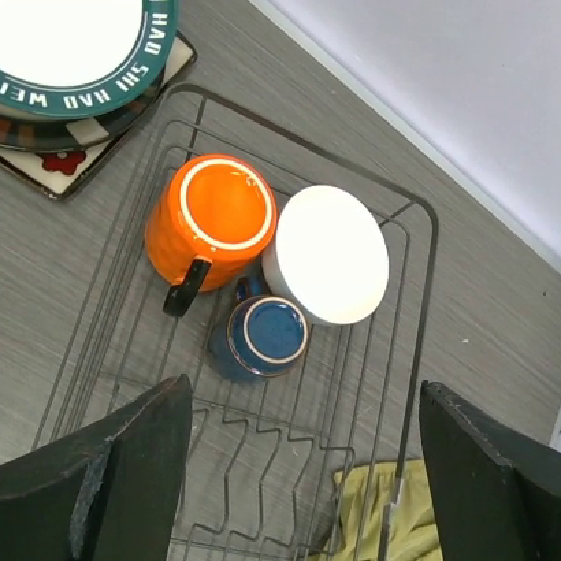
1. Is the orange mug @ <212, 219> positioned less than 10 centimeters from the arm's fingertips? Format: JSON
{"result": false}
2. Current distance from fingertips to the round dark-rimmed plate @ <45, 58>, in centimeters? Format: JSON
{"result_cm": 39.7}
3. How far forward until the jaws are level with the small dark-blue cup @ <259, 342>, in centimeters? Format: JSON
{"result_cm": 15.7}
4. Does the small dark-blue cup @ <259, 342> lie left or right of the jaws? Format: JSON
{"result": "left"}
